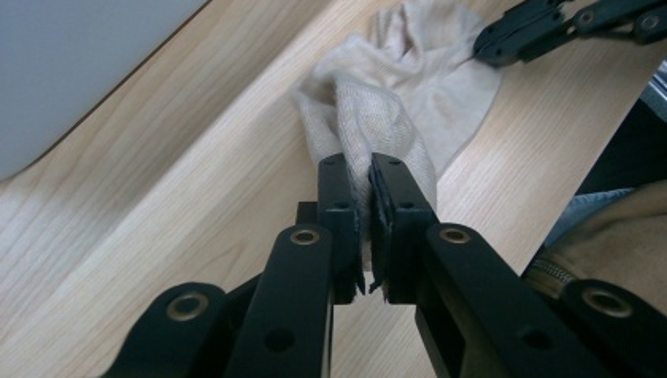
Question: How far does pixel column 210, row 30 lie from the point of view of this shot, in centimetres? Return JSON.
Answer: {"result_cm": 17.6}

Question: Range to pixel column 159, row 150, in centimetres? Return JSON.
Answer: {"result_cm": 16.6}

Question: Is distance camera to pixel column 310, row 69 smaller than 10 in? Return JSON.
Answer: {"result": true}

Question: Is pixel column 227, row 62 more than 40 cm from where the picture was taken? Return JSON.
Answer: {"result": false}

